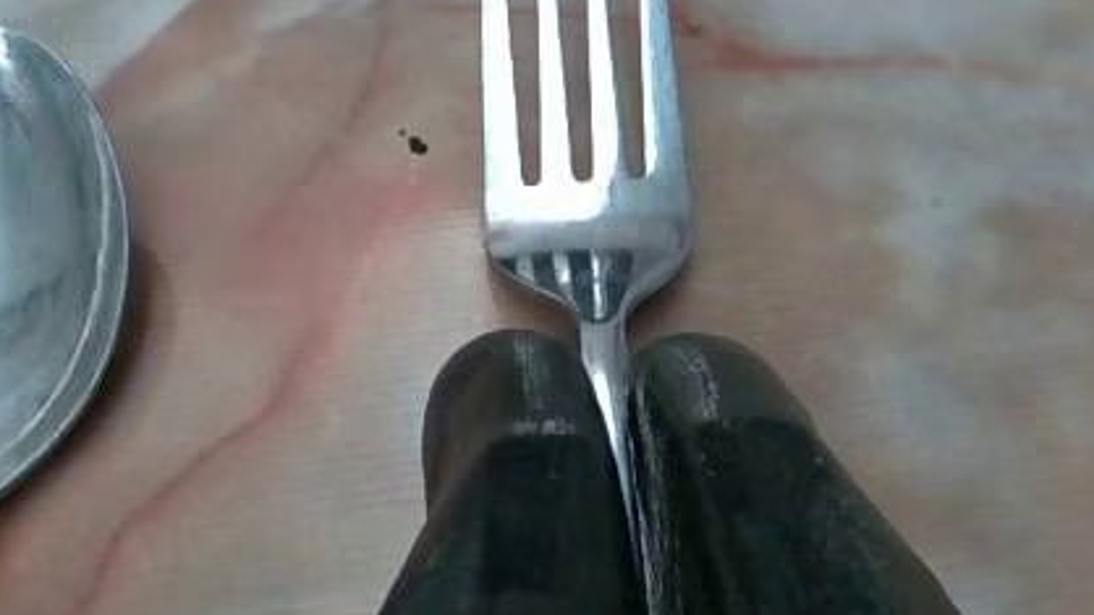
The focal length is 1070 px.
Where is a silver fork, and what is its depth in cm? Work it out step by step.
Position in the image: (598, 239)
Opposite edges: (484, 201), (688, 197)
Size in pixels = √((688 - 484)² + (201 - 197)²) = 204 px
Actual size ≈ 2.5 cm
Depth = focal length · actual size / size in pixels = 1070 · 2.5 / 204 = 13.1 cm
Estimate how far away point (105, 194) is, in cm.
11.9
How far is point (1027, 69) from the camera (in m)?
0.142
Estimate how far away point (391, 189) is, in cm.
13.3
